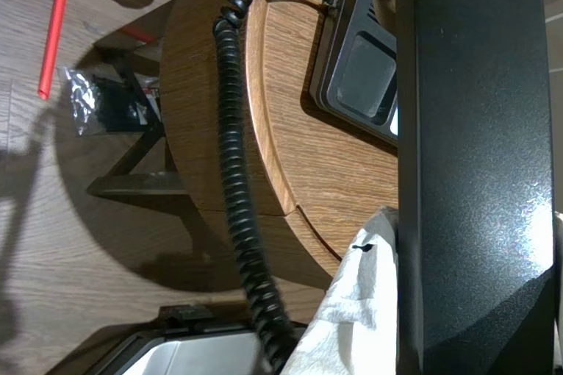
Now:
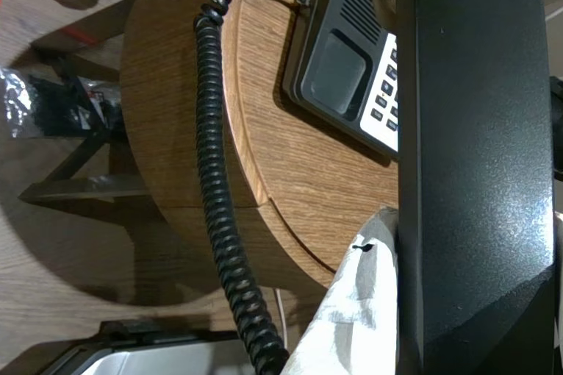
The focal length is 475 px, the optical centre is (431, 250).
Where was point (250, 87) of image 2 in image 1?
[277, 94]
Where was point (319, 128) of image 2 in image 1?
[349, 132]
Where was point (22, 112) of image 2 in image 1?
[87, 111]
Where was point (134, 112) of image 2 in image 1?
[172, 119]
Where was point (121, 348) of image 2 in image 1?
[173, 337]
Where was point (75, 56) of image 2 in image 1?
[133, 55]
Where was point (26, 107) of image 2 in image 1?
[90, 106]
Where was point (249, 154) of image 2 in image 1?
[275, 163]
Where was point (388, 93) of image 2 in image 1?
hidden
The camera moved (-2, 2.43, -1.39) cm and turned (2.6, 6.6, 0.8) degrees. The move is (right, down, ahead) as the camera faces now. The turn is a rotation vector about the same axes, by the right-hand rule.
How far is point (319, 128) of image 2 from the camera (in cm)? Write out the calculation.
Match in image 1: (349, 132)
Lens distortion: small
Corrected for the turn = (349, 132) rotated by (-2.6, -6.6, -0.8) degrees = (291, 153)
Disparity in x = 291 − 319 = -28 px
Pixels from centre = 291 − 431 = -140 px
Depth = (focal length × move right − pixels from centre × move ahead) ÷ disparity = (475 × (-2) − (-140) × (-1.39)) ÷ (-28) = (-950 − 194.6) ÷ (-28) = -1144.6 ÷ (-28) = 40.9 cm
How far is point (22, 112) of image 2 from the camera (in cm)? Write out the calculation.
Match in image 1: (87, 111)
Lens distortion: too large to triangulate
Depth ≈ 69.5 cm
